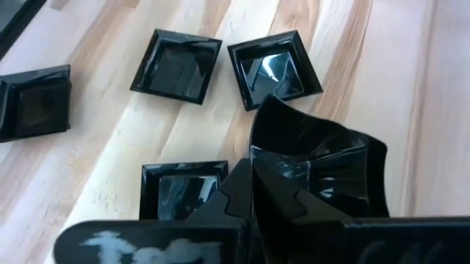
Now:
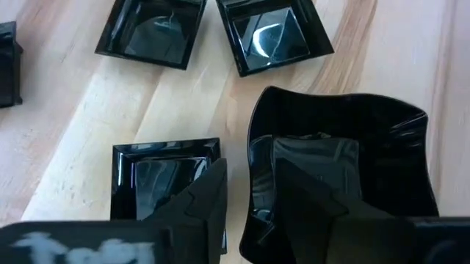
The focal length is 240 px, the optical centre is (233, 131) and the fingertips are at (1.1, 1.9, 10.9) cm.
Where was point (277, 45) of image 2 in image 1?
[277, 83]
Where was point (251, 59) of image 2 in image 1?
[255, 95]
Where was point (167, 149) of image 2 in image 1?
[184, 169]
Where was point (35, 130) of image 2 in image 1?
[79, 151]
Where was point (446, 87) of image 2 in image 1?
[420, 122]
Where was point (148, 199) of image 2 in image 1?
[168, 211]
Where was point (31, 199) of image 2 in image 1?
[73, 207]
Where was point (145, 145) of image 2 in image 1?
[168, 165]
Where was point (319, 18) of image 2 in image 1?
[311, 63]
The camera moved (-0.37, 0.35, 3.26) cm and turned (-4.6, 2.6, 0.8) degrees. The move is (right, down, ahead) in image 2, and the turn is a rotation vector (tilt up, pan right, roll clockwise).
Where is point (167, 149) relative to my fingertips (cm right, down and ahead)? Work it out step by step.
Match in image 1: (184, 169)
Lens distortion: small
Corrected for the turn = (184, 169) rotated by (4.6, -2.6, -0.8) degrees = (173, 150)
Disparity in x = 173 - 167 = 6 px, too small to triangulate
Estimated depth ≈ 14.4 cm
Right of the camera = (x - centre x) * depth / focal length = (167 - 233) * 14.4 / 240 = -4.0 cm
Down from the camera = (y - centre y) * depth / focal length = (149 - 131) * 14.4 / 240 = 1.1 cm
Offset = (right, down, depth) - fingertips = (-4.0, 1.1, 14.4) - (1.1, 1.9, 10.9) = (-5.1, -0.8, 3.5) cm
Between the fingers? no
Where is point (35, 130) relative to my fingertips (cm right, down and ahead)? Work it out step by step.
Match in image 1: (79, 151)
Lens distortion: small
Corrected for the turn = (79, 151) rotated by (4.6, -2.6, -0.8) degrees = (64, 134)
Disparity in x = 64 - 35 = 29 px
Pixels from centre = 64 - 233 = -169 px
Depth = (focal length * move right - pixels from centre * move ahead) / disparity = (240 * (-0.37) - (-169) * 3.26) / 29 = (-88.8 - (-550.94)) / 29 = 462.14 / 29 = 15.9 cm
Right of the camera ≈ -13.3 cm
Down from the camera ≈ 0.0 cm
Offset = (right, down, depth) - fingertips = (-13.3, 0.0, 15.9) - (1.1, 1.9, 10.9) = (-14.4, -1.9, 5.0) cm
Between the fingers? no
